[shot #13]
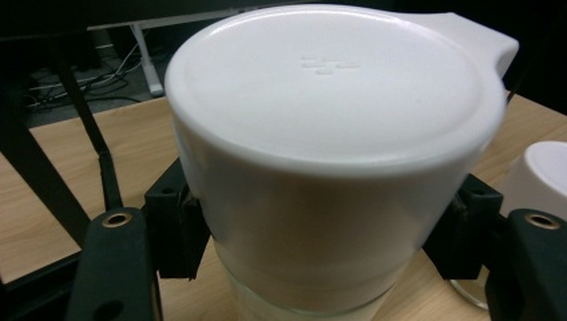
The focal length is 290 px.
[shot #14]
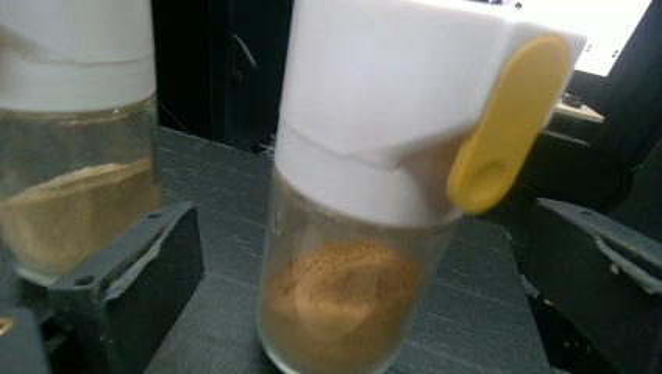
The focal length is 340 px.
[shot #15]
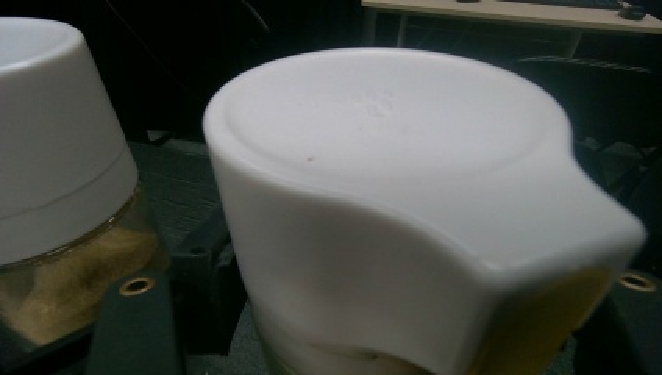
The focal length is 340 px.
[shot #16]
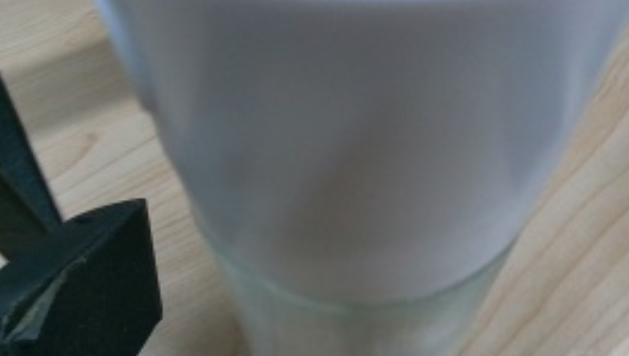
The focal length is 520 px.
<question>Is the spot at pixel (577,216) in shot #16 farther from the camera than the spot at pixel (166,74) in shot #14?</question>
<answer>no</answer>
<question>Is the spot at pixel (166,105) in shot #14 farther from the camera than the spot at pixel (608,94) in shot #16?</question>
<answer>yes</answer>
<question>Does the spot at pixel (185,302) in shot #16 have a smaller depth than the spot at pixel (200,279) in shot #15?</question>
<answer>no</answer>
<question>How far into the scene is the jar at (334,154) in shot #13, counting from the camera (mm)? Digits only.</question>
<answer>51</answer>
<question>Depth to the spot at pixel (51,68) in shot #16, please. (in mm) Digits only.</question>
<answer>210</answer>
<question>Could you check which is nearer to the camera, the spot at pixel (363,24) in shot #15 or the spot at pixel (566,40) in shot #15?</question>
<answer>spot at pixel (566,40) in shot #15</answer>
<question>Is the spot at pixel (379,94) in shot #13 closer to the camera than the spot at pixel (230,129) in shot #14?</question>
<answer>yes</answer>
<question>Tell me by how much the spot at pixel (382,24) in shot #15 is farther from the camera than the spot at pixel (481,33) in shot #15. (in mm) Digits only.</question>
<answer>304</answer>
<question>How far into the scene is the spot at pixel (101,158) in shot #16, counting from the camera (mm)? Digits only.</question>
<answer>178</answer>
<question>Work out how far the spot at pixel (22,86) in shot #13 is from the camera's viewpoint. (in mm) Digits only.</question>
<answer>1607</answer>
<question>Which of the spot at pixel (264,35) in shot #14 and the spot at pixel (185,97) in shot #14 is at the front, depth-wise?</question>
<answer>spot at pixel (185,97) in shot #14</answer>
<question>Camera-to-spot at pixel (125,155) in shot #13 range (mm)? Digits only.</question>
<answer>289</answer>
